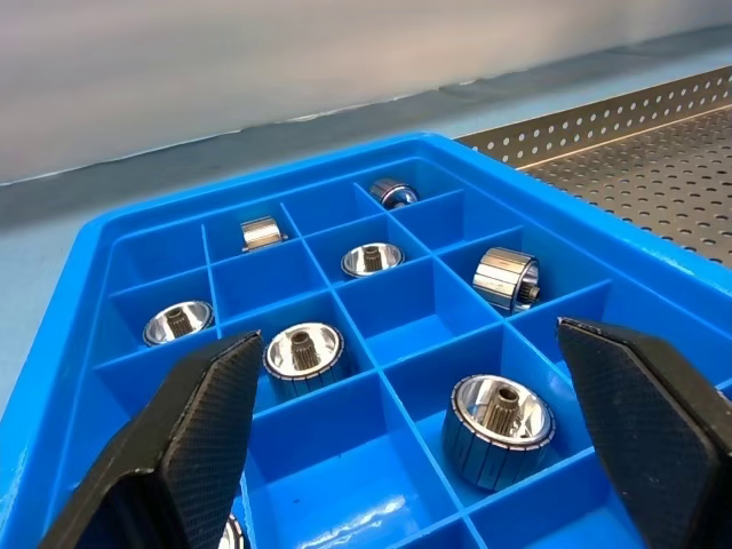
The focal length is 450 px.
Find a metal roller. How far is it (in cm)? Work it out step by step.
Location: (499, 428)
Opposite edges: (470, 481), (517, 383)
Size in the image = √((517 − 470)² + (481 − 383)²) = 109 px
True size ≈ 4.0 cm
Depth = focal length × true size / size in the image = 450 × 4.0 / 109 = 16.5 cm
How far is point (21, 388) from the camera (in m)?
0.150
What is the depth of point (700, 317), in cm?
14.9
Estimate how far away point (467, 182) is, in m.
0.274
